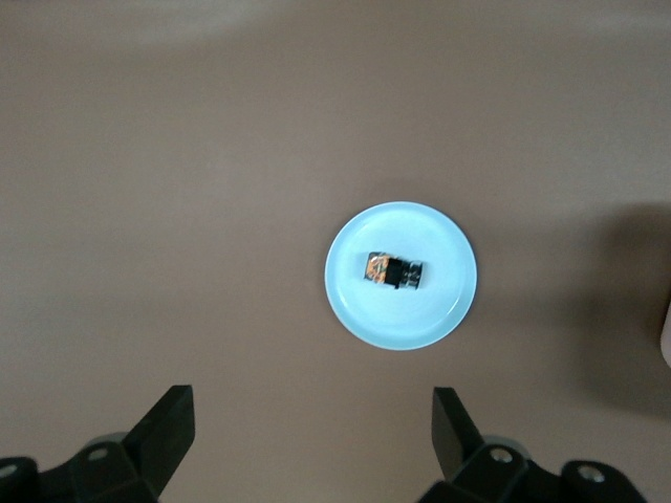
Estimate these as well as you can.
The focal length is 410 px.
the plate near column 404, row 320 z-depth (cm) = 52.4
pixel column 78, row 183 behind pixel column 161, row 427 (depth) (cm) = 45.0
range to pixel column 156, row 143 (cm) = 55.1
